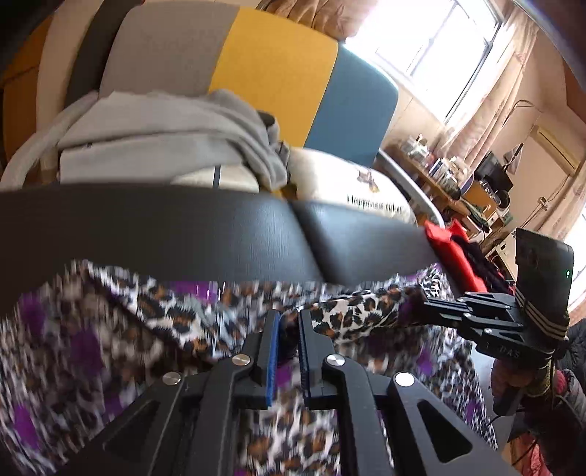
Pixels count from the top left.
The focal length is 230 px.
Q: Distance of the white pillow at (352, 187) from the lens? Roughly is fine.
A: ~0.62 m
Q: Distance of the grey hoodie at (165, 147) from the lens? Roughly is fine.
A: ~0.36 m
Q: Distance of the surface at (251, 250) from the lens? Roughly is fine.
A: ~0.22 m
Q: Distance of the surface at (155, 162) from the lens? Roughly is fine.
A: ~0.34 m
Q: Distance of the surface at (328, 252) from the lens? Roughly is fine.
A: ~0.26 m
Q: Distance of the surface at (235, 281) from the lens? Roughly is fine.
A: ~0.18 m
